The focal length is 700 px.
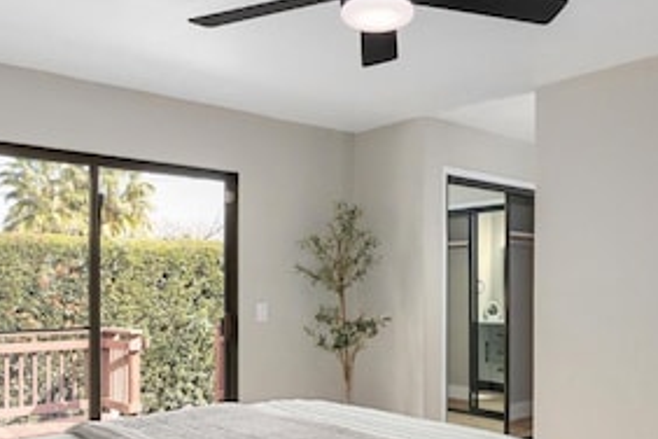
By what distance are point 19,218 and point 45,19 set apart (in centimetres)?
122

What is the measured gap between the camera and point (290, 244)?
5.03m

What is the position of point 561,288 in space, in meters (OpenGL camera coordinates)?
(1.34, -0.40, -3.93)

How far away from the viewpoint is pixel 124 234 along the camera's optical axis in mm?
4363

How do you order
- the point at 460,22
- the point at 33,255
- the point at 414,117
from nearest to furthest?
1. the point at 460,22
2. the point at 33,255
3. the point at 414,117

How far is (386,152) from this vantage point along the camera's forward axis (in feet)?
17.2

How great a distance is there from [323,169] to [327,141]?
22 cm

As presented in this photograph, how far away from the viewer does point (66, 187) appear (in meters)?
4.16

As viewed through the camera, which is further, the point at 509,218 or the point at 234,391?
the point at 509,218

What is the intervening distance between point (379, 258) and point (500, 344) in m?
1.56

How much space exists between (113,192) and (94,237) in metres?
0.30

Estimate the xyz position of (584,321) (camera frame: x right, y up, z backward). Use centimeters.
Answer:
(144, -57, -380)

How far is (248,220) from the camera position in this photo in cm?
482

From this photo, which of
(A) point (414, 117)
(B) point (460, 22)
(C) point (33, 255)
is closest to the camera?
(B) point (460, 22)

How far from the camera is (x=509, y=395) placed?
218 inches

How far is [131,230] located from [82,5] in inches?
63.1

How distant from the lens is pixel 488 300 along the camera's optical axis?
6.07 m

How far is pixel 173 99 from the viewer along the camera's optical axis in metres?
4.56

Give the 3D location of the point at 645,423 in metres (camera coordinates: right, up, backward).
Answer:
(1.66, -1.07, -3.49)

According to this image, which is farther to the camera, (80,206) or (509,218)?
(509,218)

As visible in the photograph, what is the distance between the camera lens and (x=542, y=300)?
401 cm

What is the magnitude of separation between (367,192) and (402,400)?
1577 millimetres

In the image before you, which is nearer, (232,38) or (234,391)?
(232,38)
